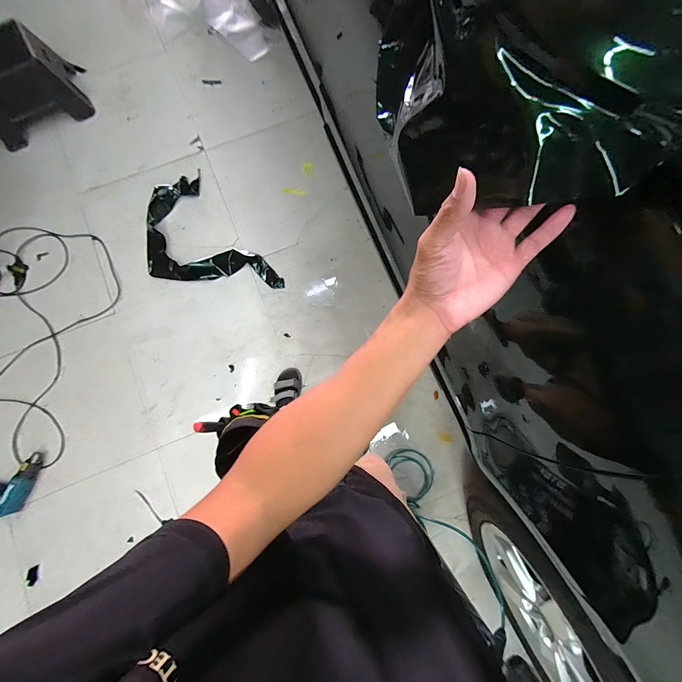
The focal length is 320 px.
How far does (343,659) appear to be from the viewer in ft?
0.723

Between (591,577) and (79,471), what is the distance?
5.291ft

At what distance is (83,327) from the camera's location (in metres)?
1.346

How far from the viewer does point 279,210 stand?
1469 millimetres

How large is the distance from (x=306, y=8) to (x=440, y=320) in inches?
42.23

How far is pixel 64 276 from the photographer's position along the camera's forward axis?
1368 millimetres

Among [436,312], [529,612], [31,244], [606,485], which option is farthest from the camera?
[31,244]

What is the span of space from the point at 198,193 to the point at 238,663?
1682mm

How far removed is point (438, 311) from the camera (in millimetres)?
265

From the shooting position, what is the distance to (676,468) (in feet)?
1.172

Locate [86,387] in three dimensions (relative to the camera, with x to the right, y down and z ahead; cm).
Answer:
(-105.0, 19.0, 131.3)

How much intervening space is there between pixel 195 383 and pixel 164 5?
202.0 cm

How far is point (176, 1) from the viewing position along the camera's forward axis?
5.599 ft

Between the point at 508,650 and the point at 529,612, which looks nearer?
the point at 529,612

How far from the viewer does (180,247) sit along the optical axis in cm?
137.5

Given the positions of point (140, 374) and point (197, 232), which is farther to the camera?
point (197, 232)

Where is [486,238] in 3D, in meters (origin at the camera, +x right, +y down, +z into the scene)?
(0.123, -0.086, 0.268)

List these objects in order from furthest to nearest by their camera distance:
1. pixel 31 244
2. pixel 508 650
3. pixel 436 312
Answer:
pixel 31 244 > pixel 508 650 > pixel 436 312

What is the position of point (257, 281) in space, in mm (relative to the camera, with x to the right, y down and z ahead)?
(-366, -260, 1390)

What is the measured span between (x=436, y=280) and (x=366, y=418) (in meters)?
0.127

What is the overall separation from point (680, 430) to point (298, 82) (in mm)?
1924

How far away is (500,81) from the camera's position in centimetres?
21.2
